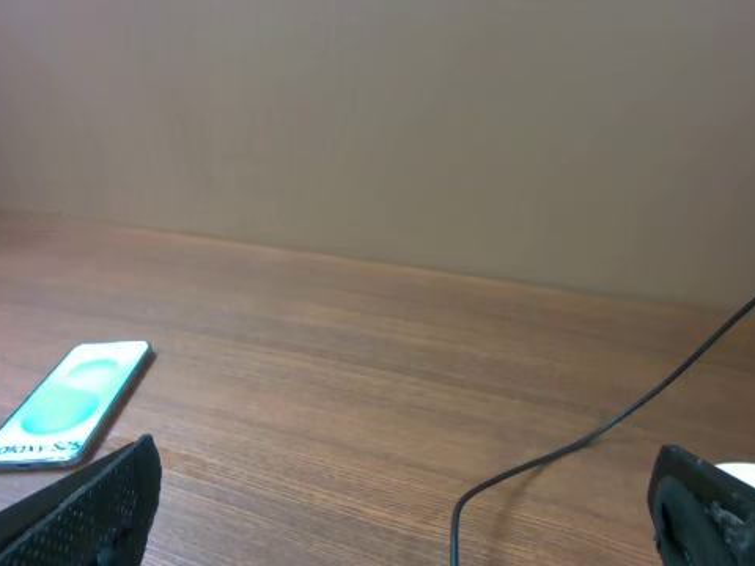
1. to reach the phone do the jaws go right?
no
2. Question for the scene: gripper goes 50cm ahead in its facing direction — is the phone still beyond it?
no
